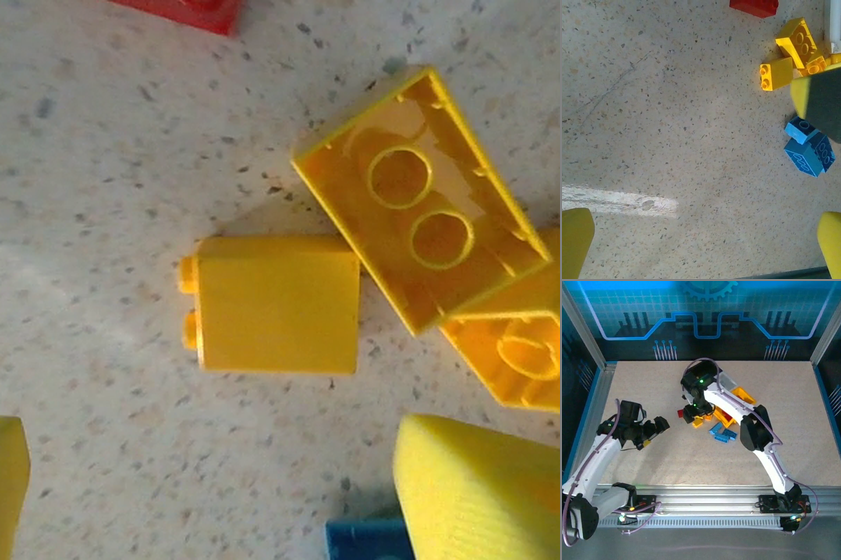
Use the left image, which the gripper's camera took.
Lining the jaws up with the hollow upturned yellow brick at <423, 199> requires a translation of 4 centimetres to the right and 3 centimetres up.
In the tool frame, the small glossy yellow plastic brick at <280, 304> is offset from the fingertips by 2 centimetres to the right, 0 centimetres up and 4 centimetres forward.
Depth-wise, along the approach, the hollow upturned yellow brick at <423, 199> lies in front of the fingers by 4 centimetres.
